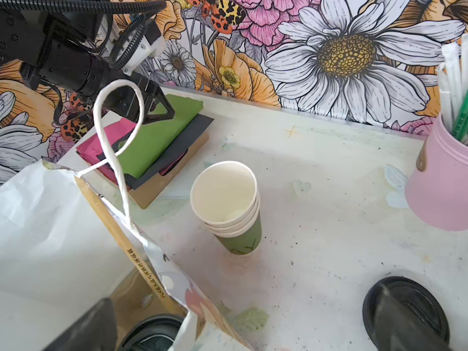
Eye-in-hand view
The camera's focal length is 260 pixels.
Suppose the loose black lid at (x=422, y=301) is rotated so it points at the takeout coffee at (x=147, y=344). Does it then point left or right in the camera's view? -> left
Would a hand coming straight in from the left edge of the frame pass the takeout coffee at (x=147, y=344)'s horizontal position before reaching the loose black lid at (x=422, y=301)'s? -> yes
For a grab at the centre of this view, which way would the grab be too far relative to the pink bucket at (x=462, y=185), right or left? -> left
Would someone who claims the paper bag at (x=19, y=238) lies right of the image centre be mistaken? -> yes
